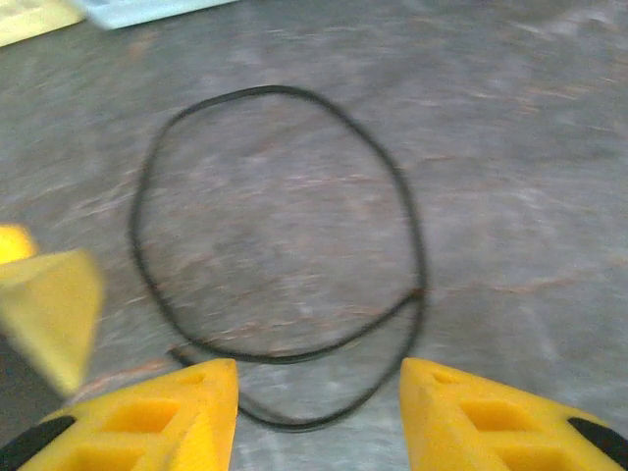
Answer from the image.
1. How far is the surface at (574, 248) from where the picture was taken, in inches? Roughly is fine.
about 5 inches
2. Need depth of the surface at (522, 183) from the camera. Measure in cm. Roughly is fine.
about 14 centimeters
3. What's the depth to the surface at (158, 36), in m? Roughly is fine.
about 0.20 meters
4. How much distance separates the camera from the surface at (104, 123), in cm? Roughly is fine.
about 21 centimeters
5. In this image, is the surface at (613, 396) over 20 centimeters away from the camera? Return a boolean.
false
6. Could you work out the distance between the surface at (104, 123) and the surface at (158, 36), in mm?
about 55 millimeters
